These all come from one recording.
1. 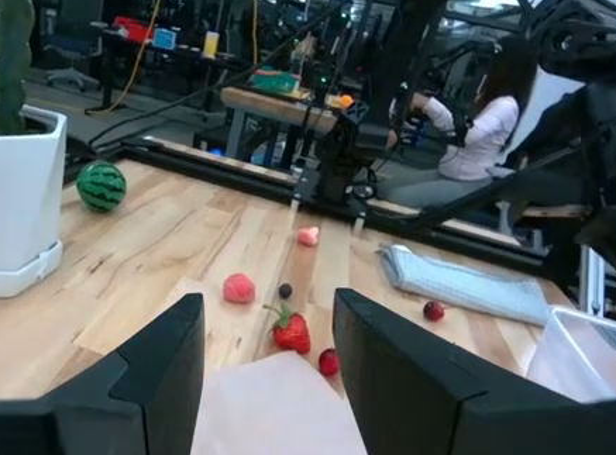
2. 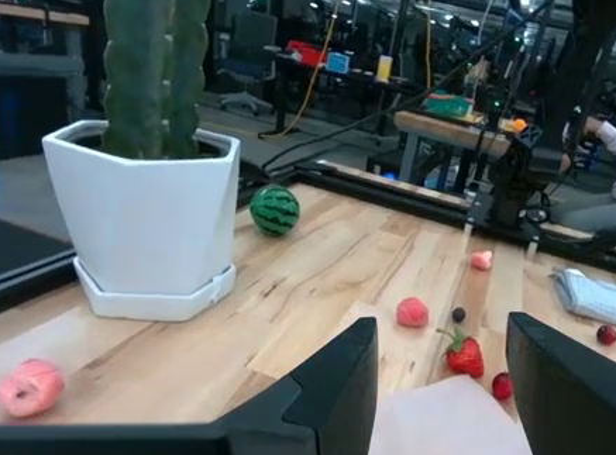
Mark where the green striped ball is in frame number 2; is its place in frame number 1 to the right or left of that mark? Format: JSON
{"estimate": "left"}

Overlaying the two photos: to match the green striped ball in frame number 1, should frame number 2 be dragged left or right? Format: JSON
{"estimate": "left"}

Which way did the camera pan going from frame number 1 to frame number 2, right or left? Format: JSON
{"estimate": "left"}

